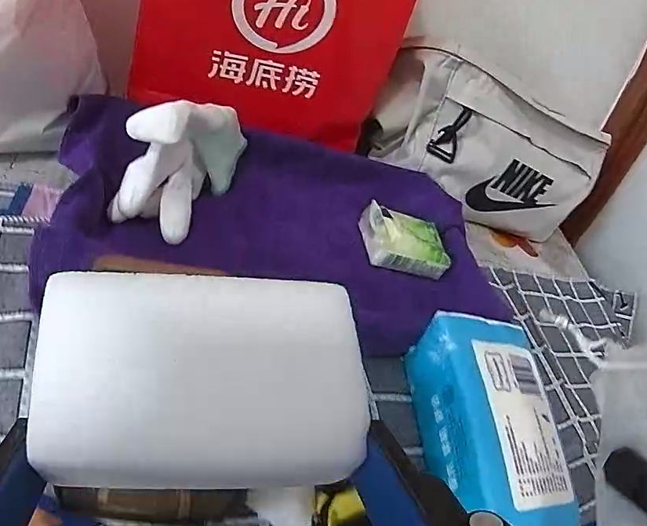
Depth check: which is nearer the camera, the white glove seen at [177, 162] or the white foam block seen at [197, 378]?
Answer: It looks like the white foam block is nearer.
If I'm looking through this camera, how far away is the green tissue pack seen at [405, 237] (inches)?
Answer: About 16.2 in from the camera.
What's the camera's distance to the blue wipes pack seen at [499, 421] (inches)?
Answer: Somewhere near 10.6 in.
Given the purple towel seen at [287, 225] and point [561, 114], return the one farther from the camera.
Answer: Point [561, 114] is further away.
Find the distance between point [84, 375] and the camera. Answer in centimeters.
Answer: 8.9 cm.
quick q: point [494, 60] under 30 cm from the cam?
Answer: no
